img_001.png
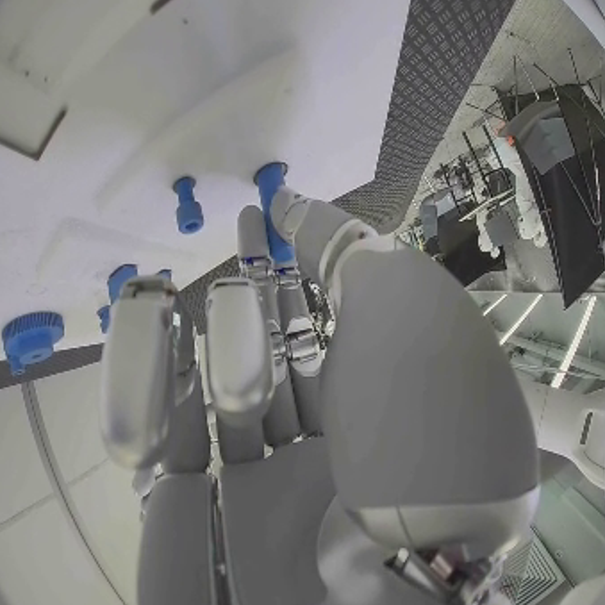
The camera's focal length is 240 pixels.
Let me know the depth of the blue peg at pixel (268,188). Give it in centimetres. About 12 cm.
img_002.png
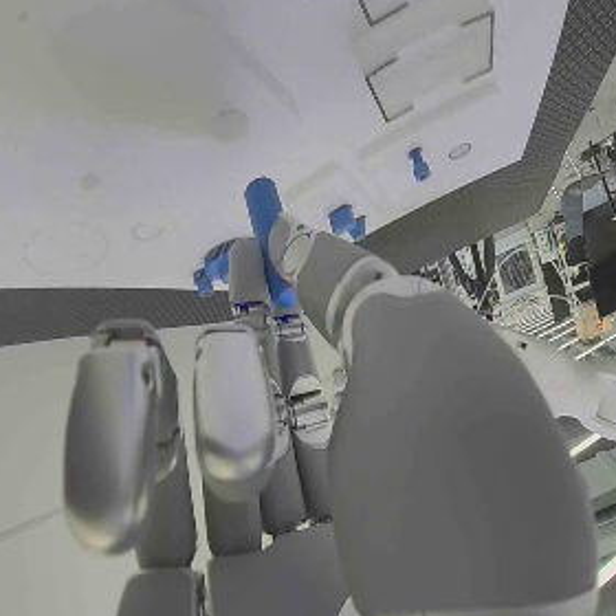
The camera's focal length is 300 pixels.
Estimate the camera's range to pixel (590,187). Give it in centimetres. That's 125 cm.
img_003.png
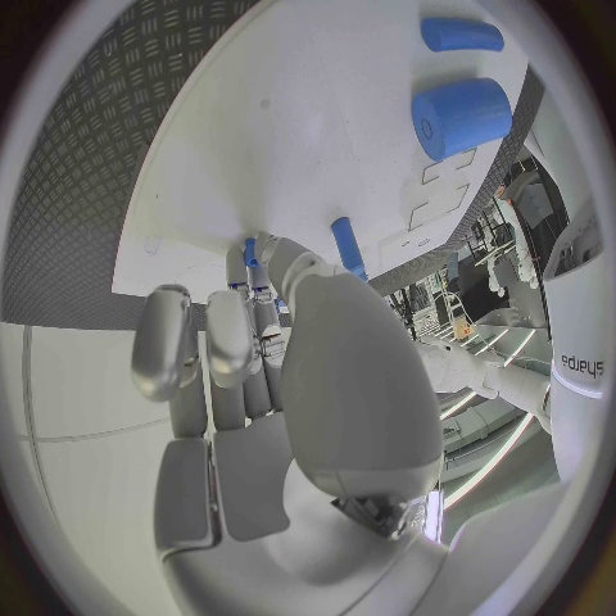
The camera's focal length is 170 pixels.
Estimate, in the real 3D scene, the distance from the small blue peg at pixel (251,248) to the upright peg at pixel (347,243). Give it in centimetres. It's about 8 cm.
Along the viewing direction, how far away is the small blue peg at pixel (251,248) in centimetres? About 12 cm from the camera.
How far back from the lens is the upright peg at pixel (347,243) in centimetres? The upright peg at pixel (347,243) sits about 13 cm away.
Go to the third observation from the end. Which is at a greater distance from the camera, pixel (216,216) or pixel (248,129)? Farther: pixel (216,216)
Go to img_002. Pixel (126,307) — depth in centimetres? It's about 32 cm away.
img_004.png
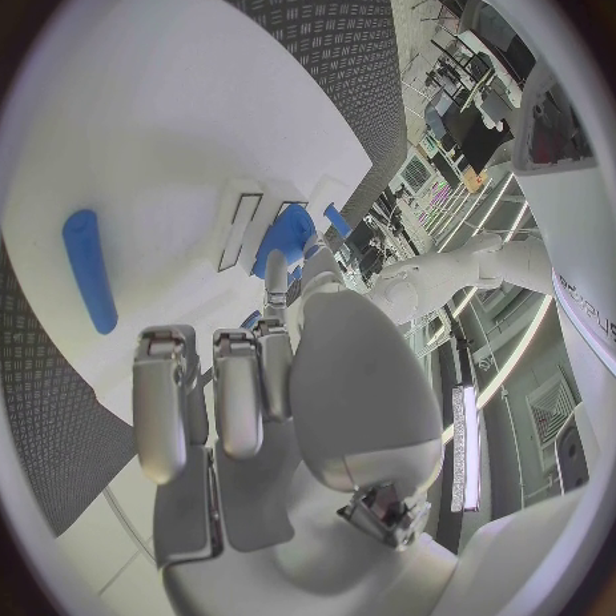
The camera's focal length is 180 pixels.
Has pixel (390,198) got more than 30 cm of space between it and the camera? Yes.
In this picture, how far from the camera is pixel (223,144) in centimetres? Roughly 7 cm.
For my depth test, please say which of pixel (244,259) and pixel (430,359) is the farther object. Pixel (430,359) is farther.
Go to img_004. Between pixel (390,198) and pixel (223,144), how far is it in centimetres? They're about 77 cm apart.
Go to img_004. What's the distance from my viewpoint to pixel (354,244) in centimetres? Approximately 175 cm.
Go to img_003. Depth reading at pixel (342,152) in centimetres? Estimated at 9 cm.
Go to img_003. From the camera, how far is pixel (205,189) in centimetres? Somewhere near 8 cm.
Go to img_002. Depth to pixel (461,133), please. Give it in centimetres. The depth is 20 cm.
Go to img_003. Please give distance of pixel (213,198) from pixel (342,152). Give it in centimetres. Estimated: 8 cm.
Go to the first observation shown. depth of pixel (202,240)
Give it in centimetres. 17 cm, roughly.
